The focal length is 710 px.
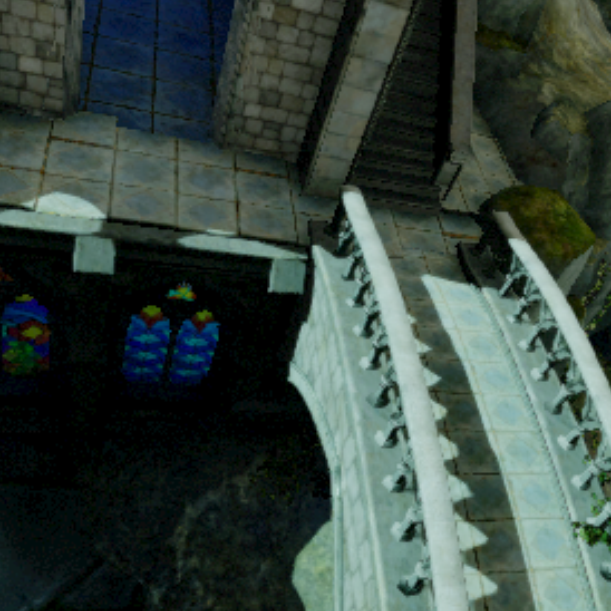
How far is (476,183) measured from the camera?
1614cm

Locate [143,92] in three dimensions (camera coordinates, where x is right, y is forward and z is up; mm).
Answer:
(-3120, 15252, 4304)

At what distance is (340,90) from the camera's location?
1267 centimetres

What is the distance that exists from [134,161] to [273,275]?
131 inches

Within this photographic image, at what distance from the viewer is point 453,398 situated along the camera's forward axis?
11.2 m

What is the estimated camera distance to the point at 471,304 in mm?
13170

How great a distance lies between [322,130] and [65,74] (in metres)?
4.50

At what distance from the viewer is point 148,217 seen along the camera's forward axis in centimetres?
1283

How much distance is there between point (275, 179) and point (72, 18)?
4.35 m

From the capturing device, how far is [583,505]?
396 inches

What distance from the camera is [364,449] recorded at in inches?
385

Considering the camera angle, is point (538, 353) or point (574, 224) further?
point (574, 224)

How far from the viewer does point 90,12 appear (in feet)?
54.8

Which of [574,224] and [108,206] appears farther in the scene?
[574,224]

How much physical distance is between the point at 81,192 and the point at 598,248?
12044 millimetres

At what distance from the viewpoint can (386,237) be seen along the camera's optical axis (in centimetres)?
1419

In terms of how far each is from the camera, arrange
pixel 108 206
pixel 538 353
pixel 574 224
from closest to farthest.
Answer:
1. pixel 538 353
2. pixel 108 206
3. pixel 574 224

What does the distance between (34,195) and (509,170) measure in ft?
34.4

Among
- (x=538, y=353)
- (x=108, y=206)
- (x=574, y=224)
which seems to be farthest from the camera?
(x=574, y=224)

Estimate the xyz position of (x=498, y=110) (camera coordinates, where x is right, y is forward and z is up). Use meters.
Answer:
(5.13, 18.18, 5.11)

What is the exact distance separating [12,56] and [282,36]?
14.8ft

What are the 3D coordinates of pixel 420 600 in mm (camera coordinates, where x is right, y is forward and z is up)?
(1461, 8649, -3657)
